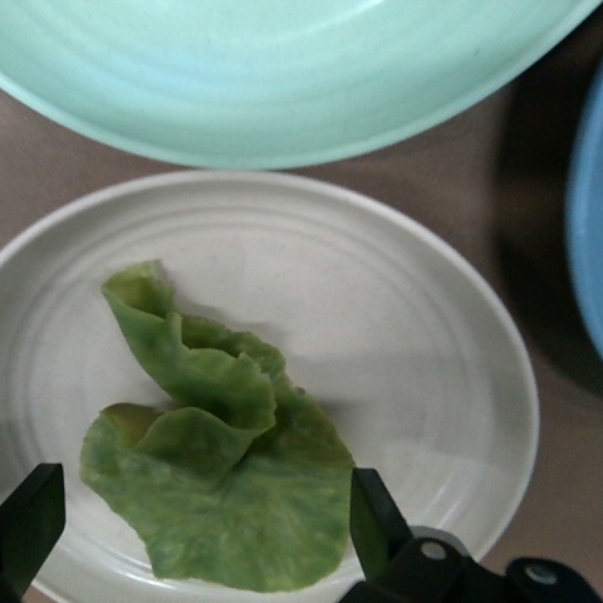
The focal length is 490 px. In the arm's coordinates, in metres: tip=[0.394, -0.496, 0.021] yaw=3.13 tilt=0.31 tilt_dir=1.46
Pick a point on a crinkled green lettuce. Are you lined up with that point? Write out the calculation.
Crinkled green lettuce: at (230, 483)
Spot straight below the gripper: (211, 466)
Error right in the picture ≈ 0.007 m
Error up in the picture ≈ -0.013 m
Picture right, in the arm's axes = (cos(yaw), sin(yaw)) = (cos(3.13), sin(3.13)) = (-1.000, 0.012)
Picture up, in the arm's axes = (-sin(yaw), cos(yaw)) = (-0.012, -1.000)
Move = error right × picture right + error up × picture up = 0.007 × (-1.000, 0.012) + (-0.013) × (-0.012, -1.000) = (-0.007, 0.013) m
Target = tip + move = (0.394, -0.496) + (-0.007, 0.013) = (0.387, -0.483) m
Distance to move = √((-0.007)² + 0.013²) = 0.015 m
Lined up (within 0.02 m)? 0.015 < 0.02, so yes
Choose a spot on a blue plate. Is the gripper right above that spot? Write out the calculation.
Blue plate: at (602, 204)
Spot straight below the gripper: (211, 466)
Error right in the picture ≈ 0.105 m
Error up in the picture ≈ 0.096 m
Picture right, in the arm's axes = (cos(yaw), sin(yaw)) = (cos(3.13), sin(3.13)) = (-1.000, 0.012)
Picture up, in the arm's axes = (-sin(yaw), cos(yaw)) = (-0.012, -1.000)
Move = error right × picture right + error up × picture up = 0.105 × (-1.000, 0.012) + 0.096 × (-0.012, -1.000) = (-0.106, -0.095) m
Target = tip + move = (0.394, -0.496) + (-0.106, -0.095) = (0.288, -0.591) m
Distance to move = √((-0.106)² + (-0.095)²) = 0.142 m
Lined up (within 0.02 m)? 0.142 ≥ 0.02, so no
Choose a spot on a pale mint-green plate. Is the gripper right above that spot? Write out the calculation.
Pale mint-green plate: at (261, 84)
Spot straight below the gripper: (211, 466)
Error right in the picture ≈ 0.018 m
Error up in the picture ≈ 0.125 m
Picture right, in the arm's axes = (cos(yaw), sin(yaw)) = (cos(3.13), sin(3.13)) = (-1.000, 0.012)
Picture up, in the arm's axes = (-sin(yaw), cos(yaw)) = (-0.012, -1.000)
Move = error right × picture right + error up × picture up = 0.018 × (-1.000, 0.012) + 0.125 × (-0.012, -1.000) = (-0.019, -0.125) m
Target = tip + move = (0.394, -0.496) + (-0.019, -0.125) = (0.375, -0.621) m
Distance to move = √((-0.019)² + (-0.125)²) = 0.126 m
Lined up (within 0.02 m)? 0.126 ≥ 0.02, so no
